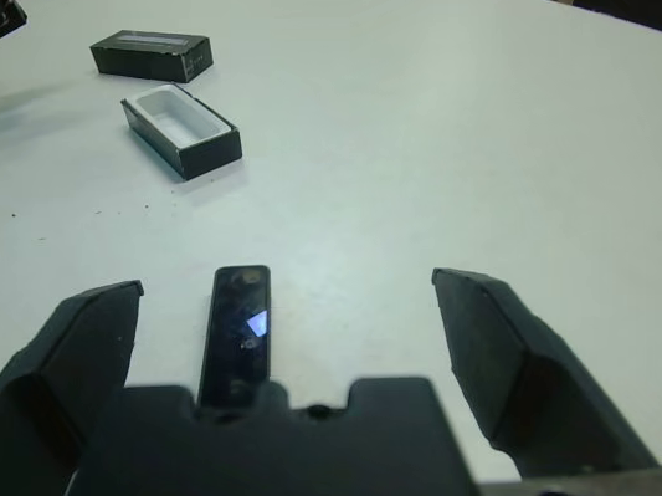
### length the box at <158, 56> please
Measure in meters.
The estimated length of the box at <158, 56> is 0.127 metres.

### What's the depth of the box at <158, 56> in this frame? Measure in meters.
The distance from the camera to the box at <158, 56> comes out to 0.356 metres.

